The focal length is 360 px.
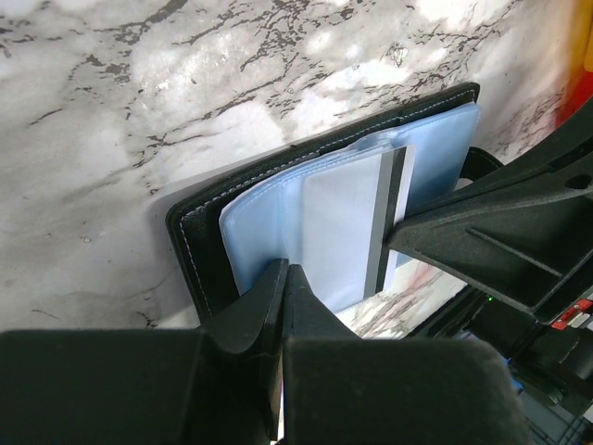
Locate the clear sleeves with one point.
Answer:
(264, 219)

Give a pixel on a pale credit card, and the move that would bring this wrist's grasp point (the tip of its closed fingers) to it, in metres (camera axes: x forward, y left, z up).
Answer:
(345, 222), offset (0.003, -0.026, 0.020)

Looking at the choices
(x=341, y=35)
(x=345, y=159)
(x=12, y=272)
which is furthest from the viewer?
(x=345, y=159)

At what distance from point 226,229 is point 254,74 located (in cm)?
4.7

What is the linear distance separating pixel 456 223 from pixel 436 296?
203mm

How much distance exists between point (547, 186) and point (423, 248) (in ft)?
0.189

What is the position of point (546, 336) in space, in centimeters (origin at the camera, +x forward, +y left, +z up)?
(39.8, -27.4, -12.1)

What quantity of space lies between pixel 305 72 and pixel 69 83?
0.064 metres

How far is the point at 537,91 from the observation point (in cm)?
23.2

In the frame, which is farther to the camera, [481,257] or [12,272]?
[481,257]

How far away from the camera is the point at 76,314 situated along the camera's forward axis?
4.24 inches

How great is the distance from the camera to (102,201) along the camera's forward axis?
3.70 inches

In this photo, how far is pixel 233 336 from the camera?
74 millimetres

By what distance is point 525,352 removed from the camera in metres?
0.399

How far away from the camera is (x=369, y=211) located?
156mm

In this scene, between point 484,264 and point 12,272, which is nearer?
point 12,272

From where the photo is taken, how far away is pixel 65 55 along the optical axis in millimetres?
73

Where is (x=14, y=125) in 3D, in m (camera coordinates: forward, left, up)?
(0.074, 0.059, 0.021)

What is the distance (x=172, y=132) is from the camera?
3.77 inches
